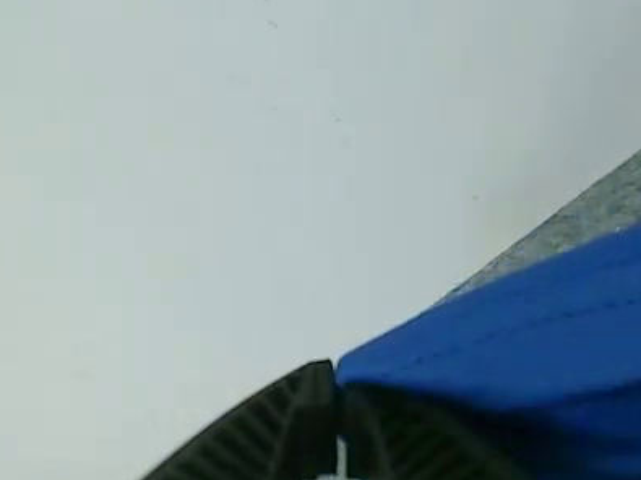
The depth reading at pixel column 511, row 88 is 40.3 cm.
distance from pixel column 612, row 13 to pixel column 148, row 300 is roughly 30.3 cm
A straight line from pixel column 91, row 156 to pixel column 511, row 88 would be 22.9 cm long.
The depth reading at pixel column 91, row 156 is 39.3 cm.
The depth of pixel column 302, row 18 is 37.8 cm.
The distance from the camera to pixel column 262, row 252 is 42.7 cm.
